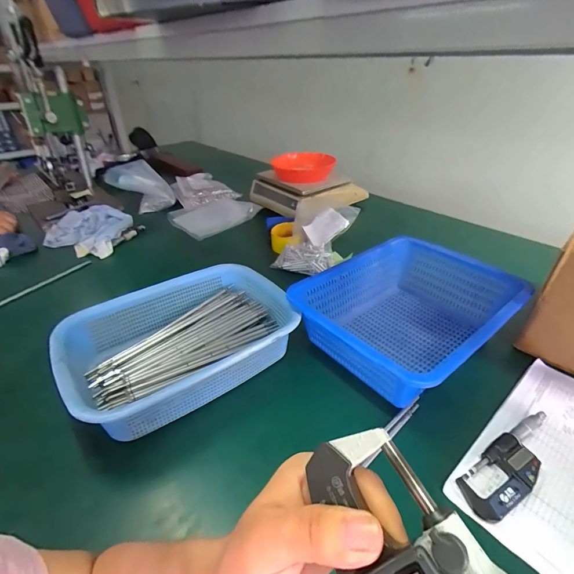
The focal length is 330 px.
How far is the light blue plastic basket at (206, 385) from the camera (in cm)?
54.2
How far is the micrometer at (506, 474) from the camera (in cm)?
40.7
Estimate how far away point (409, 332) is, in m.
0.54
